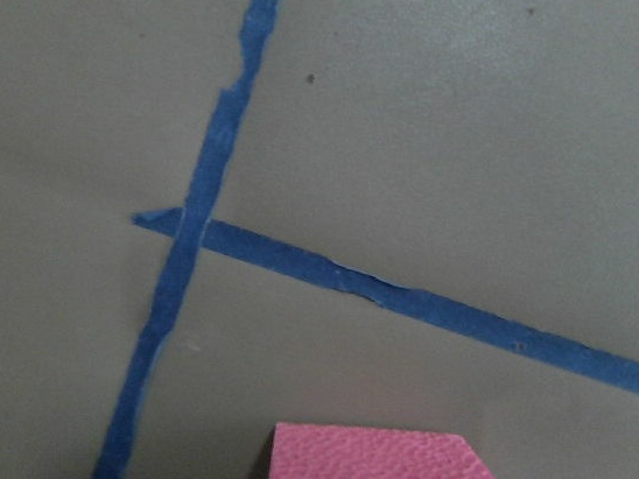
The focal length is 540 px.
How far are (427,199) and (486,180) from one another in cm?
2.1

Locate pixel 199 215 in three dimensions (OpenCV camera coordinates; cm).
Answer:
(-3.9, -0.8, 17.7)

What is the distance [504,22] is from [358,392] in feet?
0.43

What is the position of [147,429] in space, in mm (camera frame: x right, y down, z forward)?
(-57, 63, 179)

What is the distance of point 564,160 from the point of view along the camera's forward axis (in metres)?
0.18

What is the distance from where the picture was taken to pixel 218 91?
0.576 feet

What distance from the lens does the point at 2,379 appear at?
0.586 ft

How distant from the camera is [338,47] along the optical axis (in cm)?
17.5

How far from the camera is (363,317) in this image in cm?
17.8

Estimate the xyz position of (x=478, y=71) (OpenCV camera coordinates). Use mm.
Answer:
(52, -55, 175)

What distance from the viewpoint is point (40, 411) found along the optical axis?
0.587 feet

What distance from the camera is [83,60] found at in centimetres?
17.5

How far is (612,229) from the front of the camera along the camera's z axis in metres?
0.18

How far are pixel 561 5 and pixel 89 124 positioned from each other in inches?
6.23

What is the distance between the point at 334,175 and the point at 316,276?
34 millimetres

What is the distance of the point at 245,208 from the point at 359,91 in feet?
0.17

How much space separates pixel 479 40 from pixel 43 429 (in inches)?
7.56

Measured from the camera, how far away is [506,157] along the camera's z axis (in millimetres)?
176
